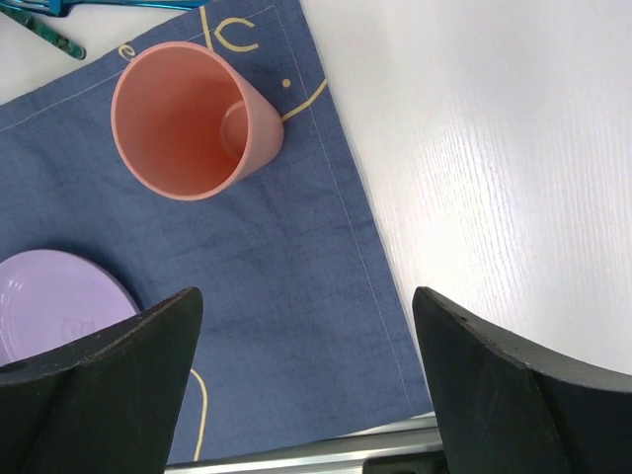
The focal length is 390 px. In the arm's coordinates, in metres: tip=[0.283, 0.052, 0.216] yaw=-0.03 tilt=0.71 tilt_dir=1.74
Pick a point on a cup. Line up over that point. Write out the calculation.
Cup: at (194, 128)
Where the gripper would land: (347, 224)
Error right in the picture ≈ -0.117 m
Error up in the picture ≈ 0.078 m
Picture right, in the arm's axes = (cos(yaw), sin(yaw)) = (cos(-0.03), sin(-0.03)) = (1.000, -0.030)
Picture up, in the arm's axes = (-sin(yaw), cos(yaw)) = (0.030, 1.000)
Move = error right × picture right + error up × picture up = -0.117 × (1.000, -0.030) + 0.078 × (0.030, 1.000) = (-0.115, 0.082) m
Target = tip + move = (0.283, 0.052) + (-0.115, 0.082) = (0.168, 0.134) m
Length of the move = √((-0.115)² + 0.082²) = 0.141 m
Lined up to begin with (within 0.02 m)? 0.141 ≥ 0.02, so no
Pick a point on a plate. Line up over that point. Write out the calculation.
Plate: at (60, 298)
Where the gripper would land: (347, 224)
Error right in the picture ≈ -0.301 m
Error up in the picture ≈ -0.088 m
Picture right, in the arm's axes = (cos(yaw), sin(yaw)) = (cos(-0.03), sin(-0.03)) = (1.000, -0.030)
Picture up, in the arm's axes = (-sin(yaw), cos(yaw)) = (0.030, 1.000)
Move = error right × picture right + error up × picture up = -0.301 × (1.000, -0.030) + (-0.088) × (0.030, 1.000) = (-0.304, -0.079) m
Target = tip + move = (0.283, 0.052) + (-0.304, -0.079) = (-0.021, -0.027) m
Length of the move = √((-0.304)² + (-0.079)²) = 0.314 m
Lined up to begin with (within 0.02 m)? 0.314 ≥ 0.02, so no
